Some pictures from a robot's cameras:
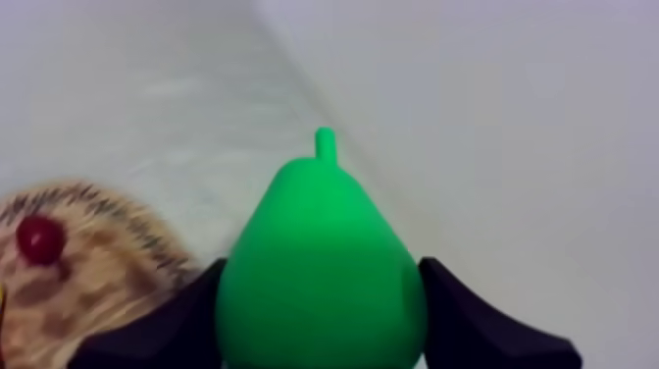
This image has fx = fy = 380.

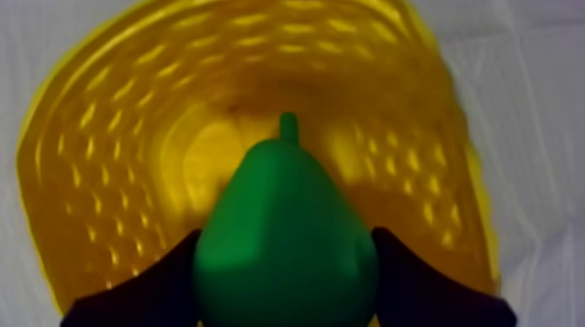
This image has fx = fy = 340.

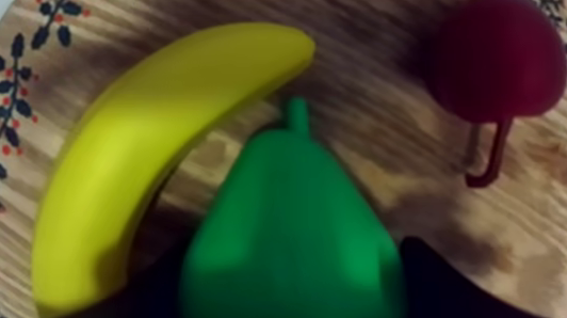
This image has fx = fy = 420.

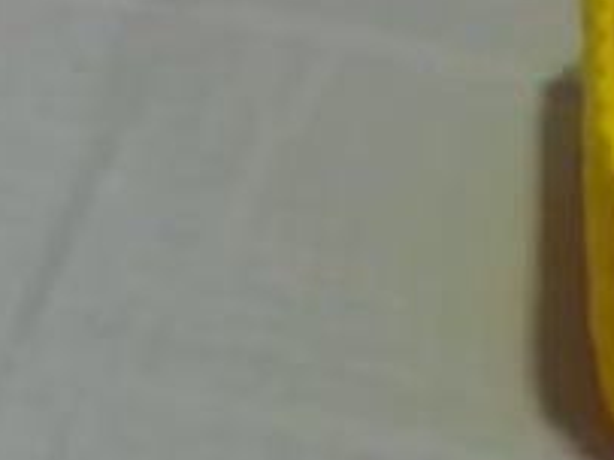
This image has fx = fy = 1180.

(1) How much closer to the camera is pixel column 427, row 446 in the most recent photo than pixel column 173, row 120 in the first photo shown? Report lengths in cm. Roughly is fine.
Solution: 7
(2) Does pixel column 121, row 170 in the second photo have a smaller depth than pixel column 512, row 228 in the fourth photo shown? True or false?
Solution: true
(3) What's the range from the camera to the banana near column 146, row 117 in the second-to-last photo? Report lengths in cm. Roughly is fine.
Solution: 10
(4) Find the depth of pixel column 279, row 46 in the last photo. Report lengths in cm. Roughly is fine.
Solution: 44
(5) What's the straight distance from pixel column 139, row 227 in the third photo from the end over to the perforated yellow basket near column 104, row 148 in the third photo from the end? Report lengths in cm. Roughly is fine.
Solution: 5
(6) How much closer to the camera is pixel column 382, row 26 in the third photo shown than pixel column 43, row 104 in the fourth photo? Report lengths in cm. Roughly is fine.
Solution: 27
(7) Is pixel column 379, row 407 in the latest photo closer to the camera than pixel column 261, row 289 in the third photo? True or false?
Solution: false
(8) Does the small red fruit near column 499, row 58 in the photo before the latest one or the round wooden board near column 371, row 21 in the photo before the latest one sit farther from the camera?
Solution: round wooden board
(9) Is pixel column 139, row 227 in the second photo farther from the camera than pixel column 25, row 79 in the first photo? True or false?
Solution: false
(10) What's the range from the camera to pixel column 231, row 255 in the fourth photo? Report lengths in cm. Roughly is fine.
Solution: 36
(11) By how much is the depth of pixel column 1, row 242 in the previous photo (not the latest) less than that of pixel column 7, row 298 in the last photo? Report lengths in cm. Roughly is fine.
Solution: 21
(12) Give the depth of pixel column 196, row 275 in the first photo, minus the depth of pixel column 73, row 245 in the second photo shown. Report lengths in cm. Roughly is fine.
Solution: 20
